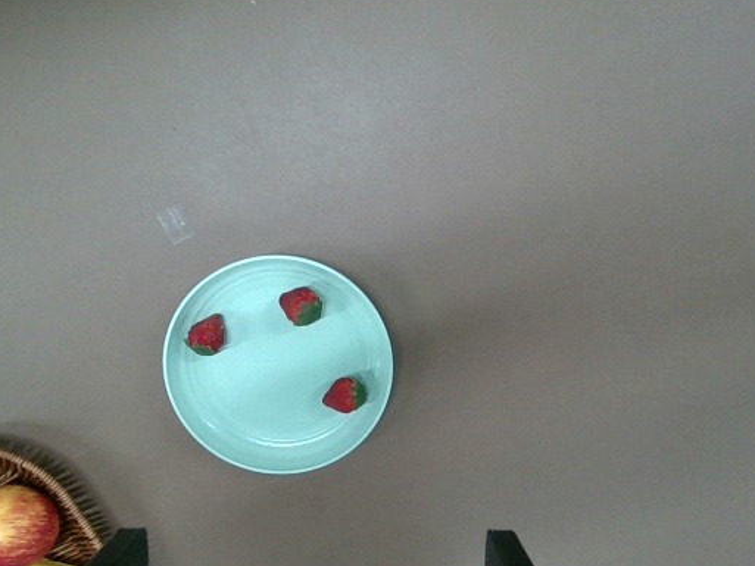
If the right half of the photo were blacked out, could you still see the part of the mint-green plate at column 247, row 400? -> Yes.
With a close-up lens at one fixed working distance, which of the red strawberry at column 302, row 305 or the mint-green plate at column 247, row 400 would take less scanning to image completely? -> The red strawberry.
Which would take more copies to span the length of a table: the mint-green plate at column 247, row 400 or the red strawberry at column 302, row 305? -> The red strawberry.
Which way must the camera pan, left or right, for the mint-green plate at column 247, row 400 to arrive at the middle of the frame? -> Left.
